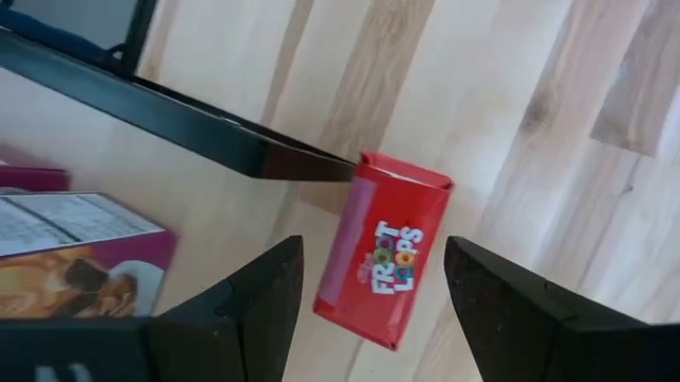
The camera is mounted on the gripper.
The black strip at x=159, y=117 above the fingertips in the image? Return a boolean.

true

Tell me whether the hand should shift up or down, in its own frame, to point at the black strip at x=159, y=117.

up

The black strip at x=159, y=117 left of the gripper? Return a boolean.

true

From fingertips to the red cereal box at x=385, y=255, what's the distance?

approx. 3 centimeters

